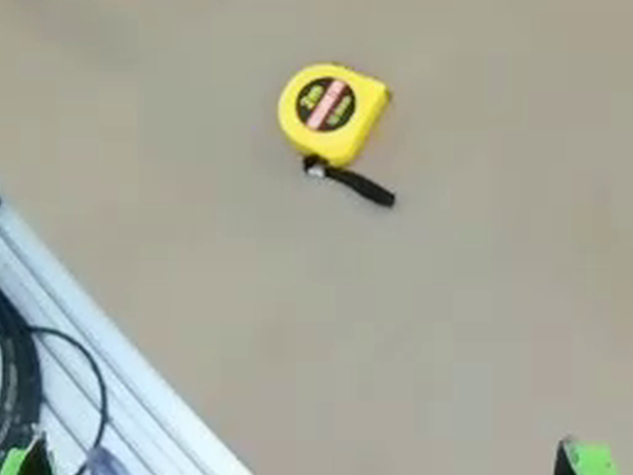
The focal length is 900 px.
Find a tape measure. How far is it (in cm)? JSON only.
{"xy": [331, 104], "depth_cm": 55.3}
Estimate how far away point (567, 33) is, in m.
0.569
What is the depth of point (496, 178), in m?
0.544
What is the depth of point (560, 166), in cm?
54.1
